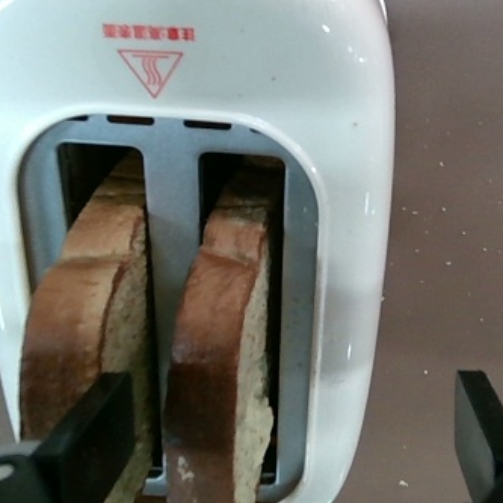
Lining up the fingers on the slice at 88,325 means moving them 52 millimetres to the left and 23 millimetres up.
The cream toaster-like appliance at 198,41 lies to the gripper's left.
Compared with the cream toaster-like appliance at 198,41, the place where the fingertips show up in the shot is lower.
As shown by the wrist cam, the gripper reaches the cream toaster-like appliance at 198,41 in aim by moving up.
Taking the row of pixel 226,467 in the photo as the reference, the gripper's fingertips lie above it.
